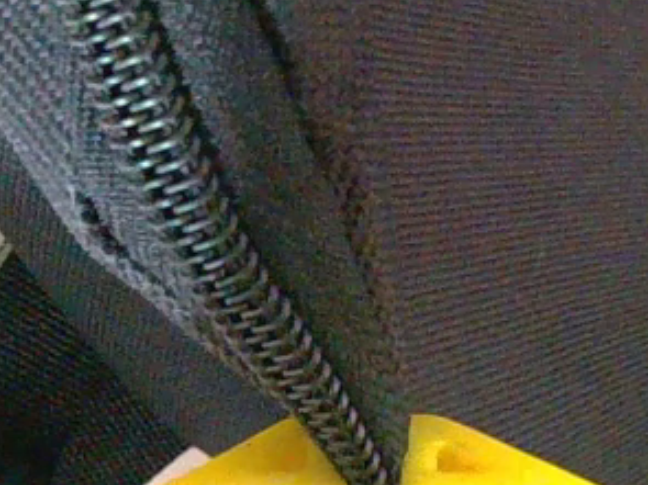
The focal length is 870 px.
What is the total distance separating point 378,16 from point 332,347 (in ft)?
0.281

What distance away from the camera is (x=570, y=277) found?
6.66 inches

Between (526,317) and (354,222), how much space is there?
0.315 feet

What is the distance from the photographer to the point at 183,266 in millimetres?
67

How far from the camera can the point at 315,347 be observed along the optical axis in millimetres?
72

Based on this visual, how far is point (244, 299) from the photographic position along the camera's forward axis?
68 millimetres

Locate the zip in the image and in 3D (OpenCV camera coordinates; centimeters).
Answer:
[179, 198], at (-1.1, -0.3, 6.5)

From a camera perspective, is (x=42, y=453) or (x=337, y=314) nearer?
(x=337, y=314)

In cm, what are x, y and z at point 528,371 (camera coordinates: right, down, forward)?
(3.8, 2.4, 16.1)

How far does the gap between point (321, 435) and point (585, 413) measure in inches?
4.21

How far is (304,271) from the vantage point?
70mm

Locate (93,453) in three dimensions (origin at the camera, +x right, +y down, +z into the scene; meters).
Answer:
(-0.037, 0.033, 0.144)

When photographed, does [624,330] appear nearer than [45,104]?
No

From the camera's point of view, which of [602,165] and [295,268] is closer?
[295,268]

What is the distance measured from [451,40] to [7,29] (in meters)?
0.099

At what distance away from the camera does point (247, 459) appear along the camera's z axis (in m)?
0.083

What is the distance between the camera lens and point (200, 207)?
6.5 centimetres

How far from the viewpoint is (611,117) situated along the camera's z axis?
17.8 cm
